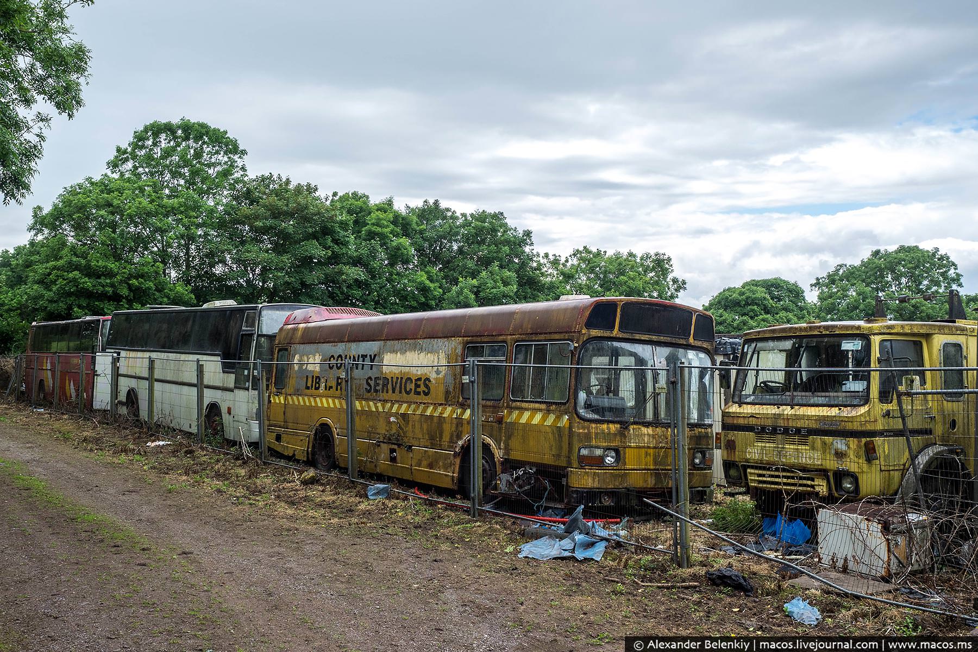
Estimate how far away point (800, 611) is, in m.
5.992
